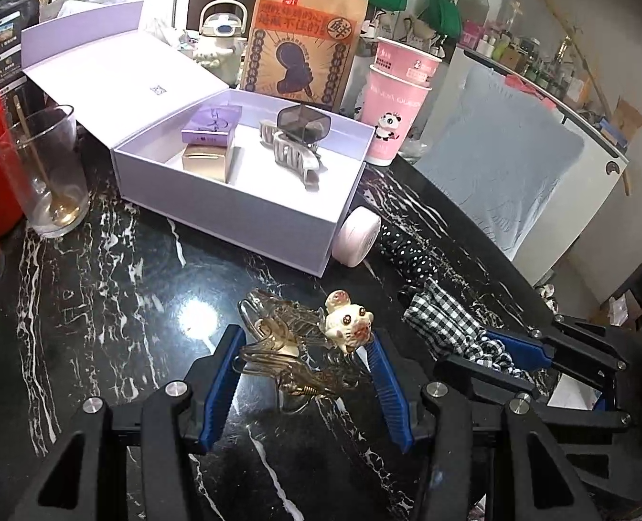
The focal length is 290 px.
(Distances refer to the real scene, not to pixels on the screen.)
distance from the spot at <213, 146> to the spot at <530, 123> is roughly thirty-five inches
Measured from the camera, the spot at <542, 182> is twenty-six inches away.
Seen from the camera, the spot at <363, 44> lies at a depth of sixty-seven inches.
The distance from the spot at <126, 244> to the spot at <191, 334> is four inches.
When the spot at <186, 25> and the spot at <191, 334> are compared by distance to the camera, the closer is the spot at <191, 334>.
